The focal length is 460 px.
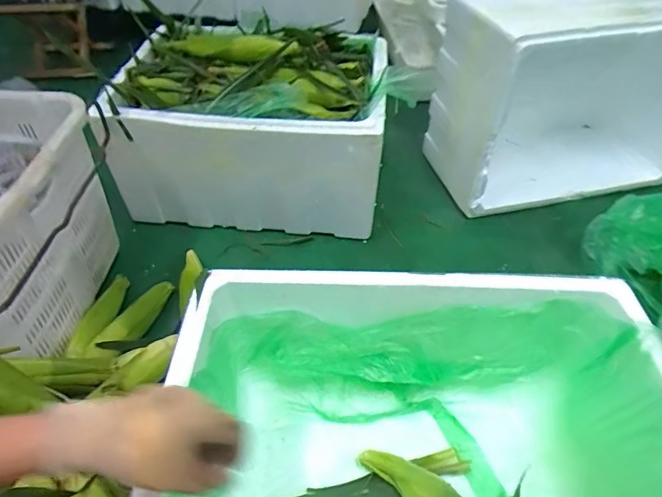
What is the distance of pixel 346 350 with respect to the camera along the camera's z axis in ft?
2.349

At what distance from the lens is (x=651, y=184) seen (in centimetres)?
125.6

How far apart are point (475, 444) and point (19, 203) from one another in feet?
2.606

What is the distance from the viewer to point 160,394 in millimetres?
388

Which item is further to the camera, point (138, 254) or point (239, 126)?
point (138, 254)

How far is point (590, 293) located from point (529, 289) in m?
0.080

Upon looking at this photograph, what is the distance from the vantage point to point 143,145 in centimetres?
95.0

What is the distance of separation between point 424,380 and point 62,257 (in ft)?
2.193

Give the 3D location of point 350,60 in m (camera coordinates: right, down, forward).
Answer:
(0.047, -0.462, 1.145)

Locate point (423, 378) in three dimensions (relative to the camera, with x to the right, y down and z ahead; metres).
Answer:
(0.153, 0.215, 0.768)

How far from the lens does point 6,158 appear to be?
77.0 cm

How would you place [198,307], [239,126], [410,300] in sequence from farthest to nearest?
[239,126]
[410,300]
[198,307]

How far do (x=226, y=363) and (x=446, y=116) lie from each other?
86.4 centimetres

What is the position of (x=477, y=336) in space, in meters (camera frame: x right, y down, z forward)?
(0.221, 0.133, 0.701)

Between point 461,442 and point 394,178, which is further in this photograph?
point 394,178

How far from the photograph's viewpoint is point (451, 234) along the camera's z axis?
1.175 metres

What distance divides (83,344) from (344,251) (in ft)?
1.877

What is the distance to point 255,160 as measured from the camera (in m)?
0.964

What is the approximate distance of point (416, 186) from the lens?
4.083ft

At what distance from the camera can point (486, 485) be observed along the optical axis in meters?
0.716

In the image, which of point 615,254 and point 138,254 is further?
point 138,254

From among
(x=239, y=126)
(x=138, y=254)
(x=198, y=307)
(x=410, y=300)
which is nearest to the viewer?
(x=198, y=307)

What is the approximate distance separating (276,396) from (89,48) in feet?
4.490
